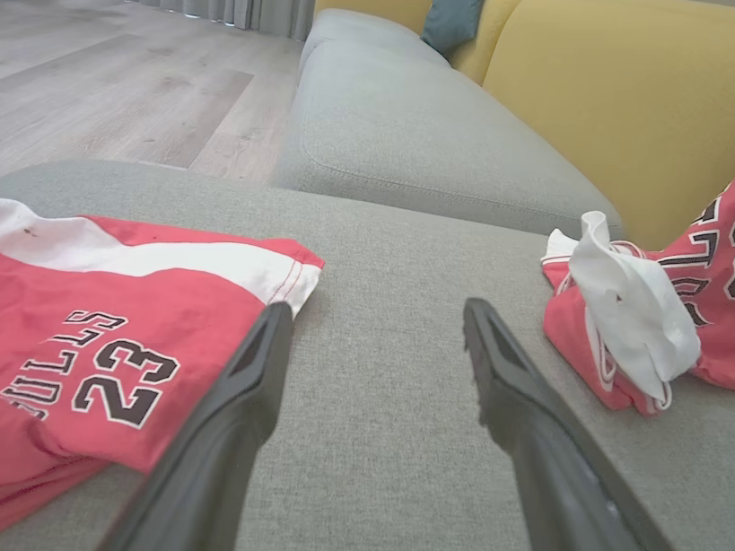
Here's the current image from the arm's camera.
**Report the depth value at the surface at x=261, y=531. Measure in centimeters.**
16.7 cm

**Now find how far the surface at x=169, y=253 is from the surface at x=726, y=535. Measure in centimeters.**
32.7 cm

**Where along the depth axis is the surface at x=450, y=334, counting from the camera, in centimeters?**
27.7 cm

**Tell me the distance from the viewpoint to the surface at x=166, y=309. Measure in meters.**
0.203 m

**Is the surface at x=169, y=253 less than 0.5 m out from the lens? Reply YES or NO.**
YES

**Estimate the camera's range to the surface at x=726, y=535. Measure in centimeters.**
20.4 cm

